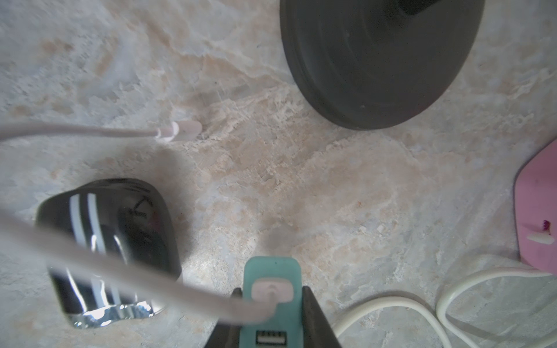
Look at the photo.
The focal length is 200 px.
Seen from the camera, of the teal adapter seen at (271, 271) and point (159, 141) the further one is point (159, 141).
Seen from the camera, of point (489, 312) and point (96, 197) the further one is point (489, 312).
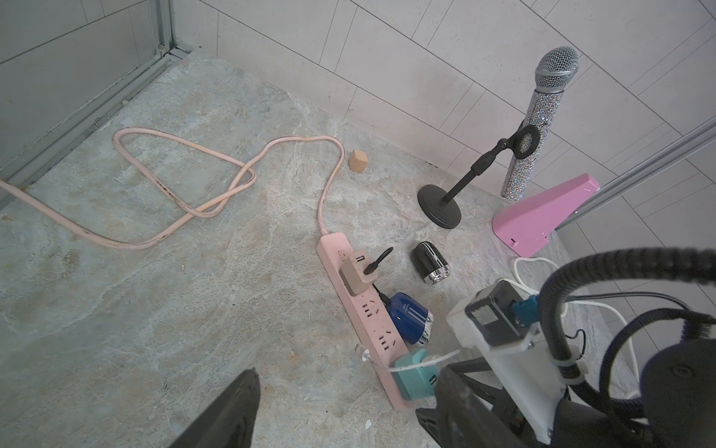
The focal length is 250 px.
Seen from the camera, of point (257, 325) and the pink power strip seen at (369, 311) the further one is the pink power strip seen at (369, 311).
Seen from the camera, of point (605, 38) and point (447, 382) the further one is point (605, 38).
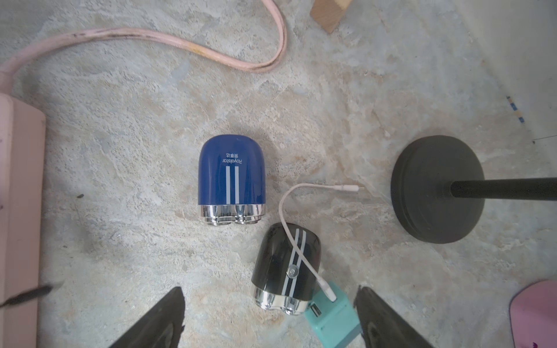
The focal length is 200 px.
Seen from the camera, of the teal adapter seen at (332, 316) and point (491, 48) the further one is point (491, 48).
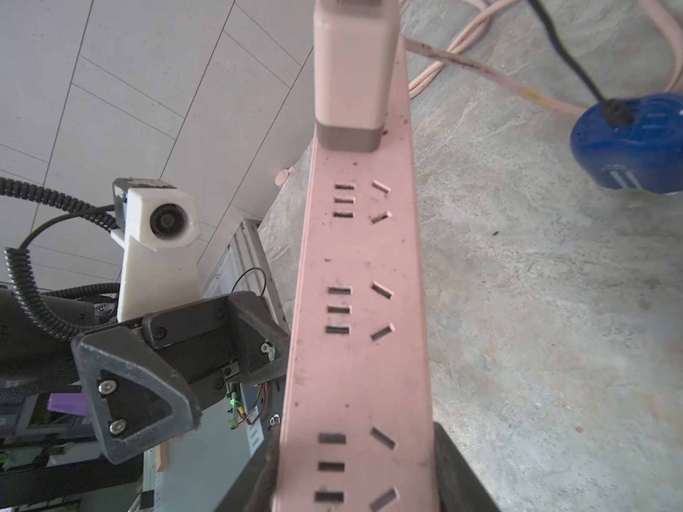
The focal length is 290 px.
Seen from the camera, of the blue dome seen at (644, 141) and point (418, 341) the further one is the blue dome seen at (644, 141).
